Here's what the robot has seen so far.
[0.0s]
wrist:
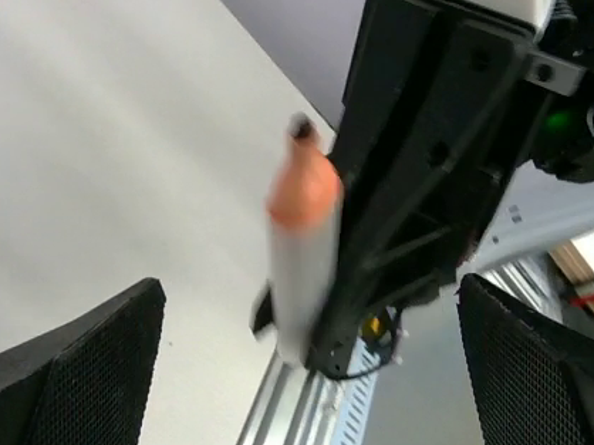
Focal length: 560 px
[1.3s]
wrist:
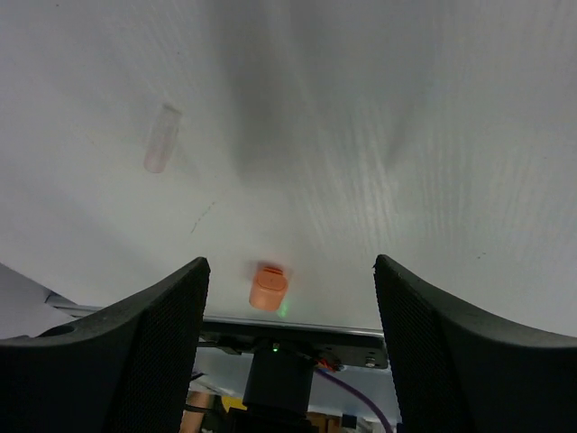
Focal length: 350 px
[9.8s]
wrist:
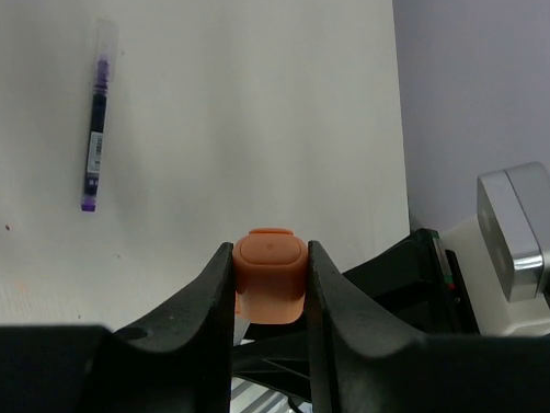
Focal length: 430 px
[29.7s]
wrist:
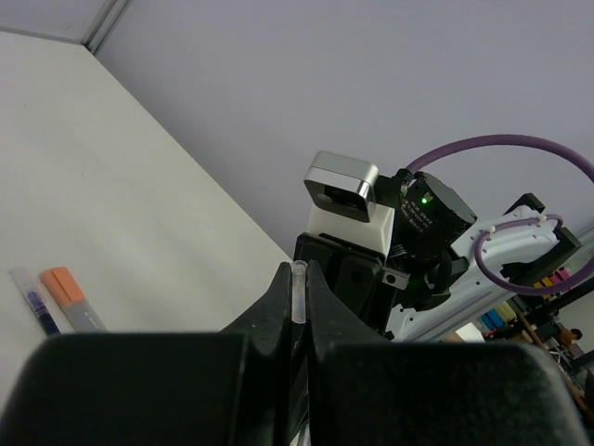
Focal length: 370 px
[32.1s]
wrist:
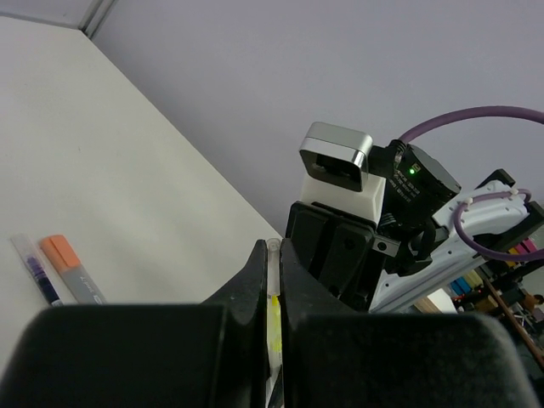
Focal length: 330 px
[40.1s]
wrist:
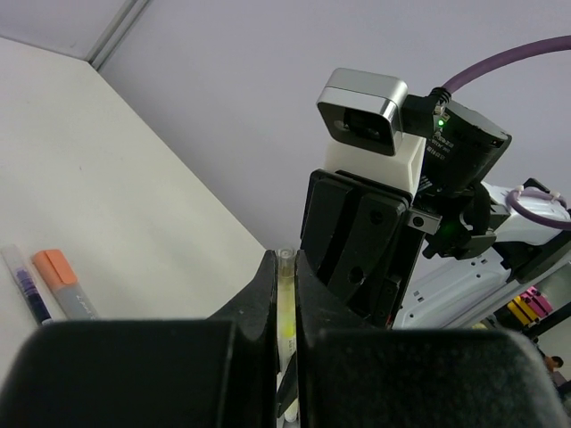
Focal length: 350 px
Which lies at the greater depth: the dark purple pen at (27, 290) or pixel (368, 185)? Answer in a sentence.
Comparing how far the dark purple pen at (27, 290) and pixel (368, 185) are from the camera, the farther is the dark purple pen at (27, 290).

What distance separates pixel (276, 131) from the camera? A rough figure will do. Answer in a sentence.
Pixel (276, 131) sits 78 cm from the camera.

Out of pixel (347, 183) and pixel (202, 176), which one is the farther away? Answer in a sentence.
From the camera's viewpoint, the farther of pixel (347, 183) and pixel (202, 176) is pixel (202, 176).

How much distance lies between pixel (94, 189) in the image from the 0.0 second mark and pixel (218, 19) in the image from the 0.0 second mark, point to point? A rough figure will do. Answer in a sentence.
From pixel (94, 189) in the image from the 0.0 second mark to pixel (218, 19) in the image from the 0.0 second mark it is 33 cm.

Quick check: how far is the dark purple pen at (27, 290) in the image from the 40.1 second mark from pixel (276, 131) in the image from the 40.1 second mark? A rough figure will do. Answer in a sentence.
Measured in 3D, the distance from the dark purple pen at (27, 290) in the image from the 40.1 second mark to pixel (276, 131) in the image from the 40.1 second mark is 58 cm.

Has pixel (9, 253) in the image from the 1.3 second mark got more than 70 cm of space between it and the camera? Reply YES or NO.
NO.

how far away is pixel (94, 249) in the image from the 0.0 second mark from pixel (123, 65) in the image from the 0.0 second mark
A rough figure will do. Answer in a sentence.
Pixel (123, 65) in the image from the 0.0 second mark and pixel (94, 249) in the image from the 0.0 second mark are 20 cm apart.

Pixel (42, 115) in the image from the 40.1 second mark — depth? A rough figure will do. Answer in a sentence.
Along the camera's viewing axis, pixel (42, 115) in the image from the 40.1 second mark is 51 cm out.

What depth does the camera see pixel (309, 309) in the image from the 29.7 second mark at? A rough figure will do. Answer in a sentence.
Pixel (309, 309) in the image from the 29.7 second mark lies at roughly 10 cm from the camera.

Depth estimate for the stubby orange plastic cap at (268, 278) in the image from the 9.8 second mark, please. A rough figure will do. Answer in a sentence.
Measured from the camera, the stubby orange plastic cap at (268, 278) in the image from the 9.8 second mark is 13 cm away.

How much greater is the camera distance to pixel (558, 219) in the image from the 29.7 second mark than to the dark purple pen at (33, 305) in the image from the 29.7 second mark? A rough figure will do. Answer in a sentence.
Measured from the camera, pixel (558, 219) in the image from the 29.7 second mark sits behind the dark purple pen at (33, 305) in the image from the 29.7 second mark by 13 cm.

